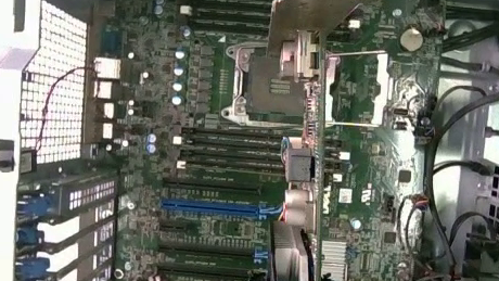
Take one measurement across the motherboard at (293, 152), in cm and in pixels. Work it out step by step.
Physical span ≈ 29.1 cm
Edges: (102, 152), (422, 152)
Apparent span = 422 − 102 = 320 px
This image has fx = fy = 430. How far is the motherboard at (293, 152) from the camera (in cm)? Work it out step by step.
Distance = focal length × physical span / apparent span = 430 × 29.1 / 320 = 39.1 cm
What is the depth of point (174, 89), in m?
0.389
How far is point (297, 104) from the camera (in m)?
0.387
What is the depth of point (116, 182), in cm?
39.2
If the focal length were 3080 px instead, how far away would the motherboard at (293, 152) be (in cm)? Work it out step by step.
Distance = focal length × physical span / apparent span = 3080 × 29.1 / 320 = 280.1 cm
